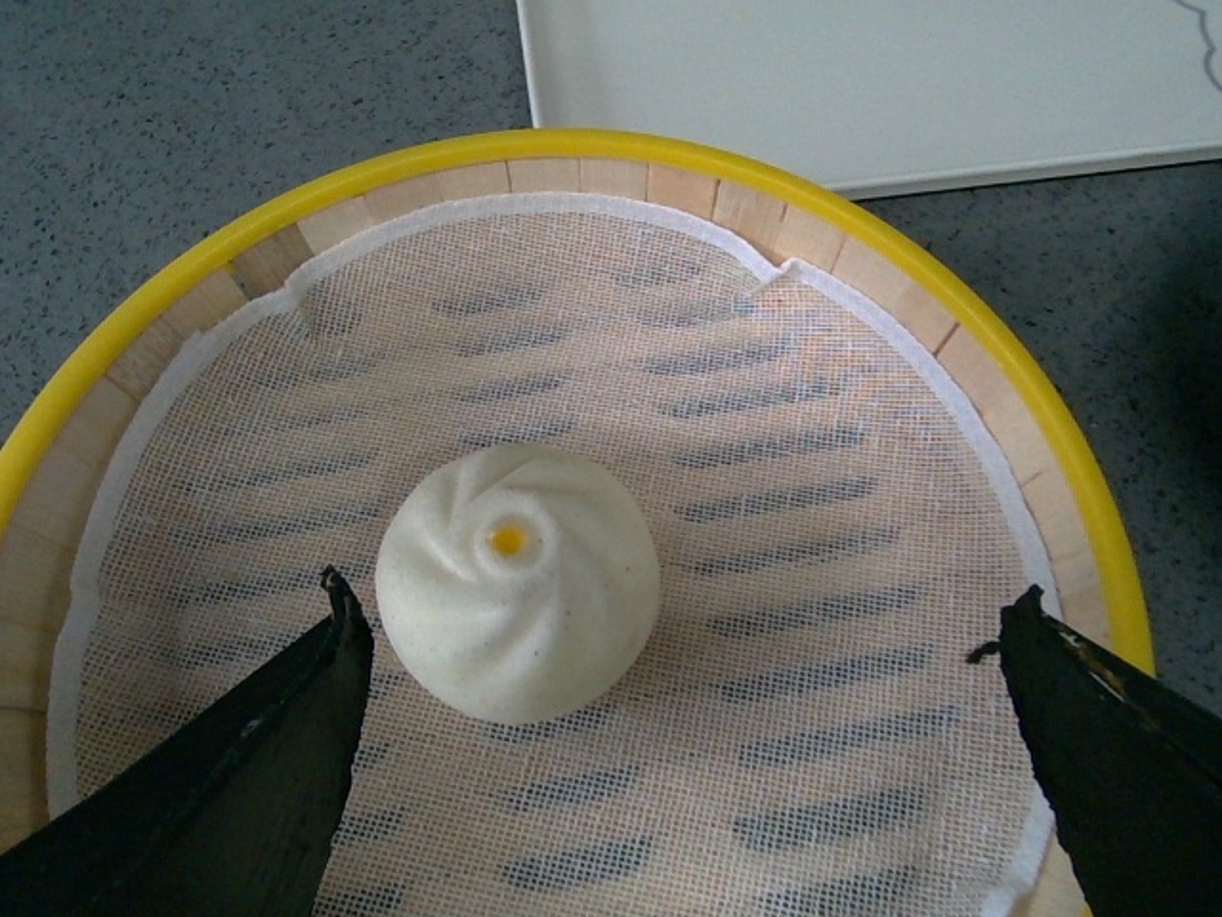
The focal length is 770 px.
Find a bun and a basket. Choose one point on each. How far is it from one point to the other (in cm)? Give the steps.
Bun: at (518, 581), depth ≈ 13.2 cm
Basket: at (762, 182), depth ≈ 17.3 cm
Difference across the image ≈ 9.9 cm
Depth difference = 17.3 - 13.2 = 4.1 cm
Straight-line distance = sqrt(difference across the image^2 + depth difference^2) = sqrt(9.9^2 + 4.1^2) = 10.7 cm
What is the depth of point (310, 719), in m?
0.081
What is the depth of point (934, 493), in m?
0.166
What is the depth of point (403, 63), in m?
0.283
